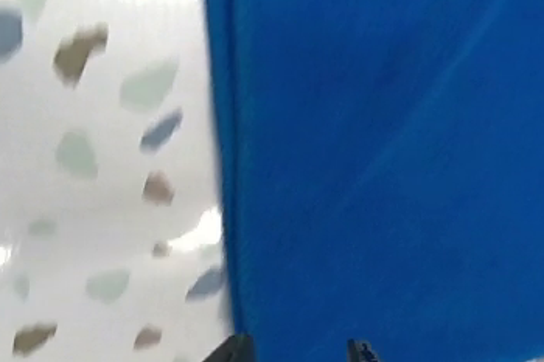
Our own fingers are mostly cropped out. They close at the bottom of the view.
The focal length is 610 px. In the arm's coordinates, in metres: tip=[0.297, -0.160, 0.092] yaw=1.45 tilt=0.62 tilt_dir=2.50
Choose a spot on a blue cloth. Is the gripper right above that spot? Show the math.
Blue cloth: pixel (505, 89)
Where the gripper would land: (230, 250)
Error right in the image ≈ 0.113 m
Error up in the image ≈ 0.056 m
Image right, in the arm's axes = (cos(yaw), sin(yaw)) = (cos(1.45), sin(1.45)) = (0.121, 0.993)
Image up, in the arm's axes = (-sin(yaw), cos(yaw)) = (-0.993, 0.121)
Move = error right × image right + error up × image up = 0.113 × (0.121, 0.993) + 0.056 × (-0.993, 0.121) = (-0.042, 0.119) m
Target = tip + move = (0.297, -0.160) + (-0.042, 0.119) = (0.255, -0.041) m
Distance to move = √((-0.042)² + 0.119²) = 0.126 m
Lined up (within 0.02 m)? 0.126 ≥ 0.02, so no
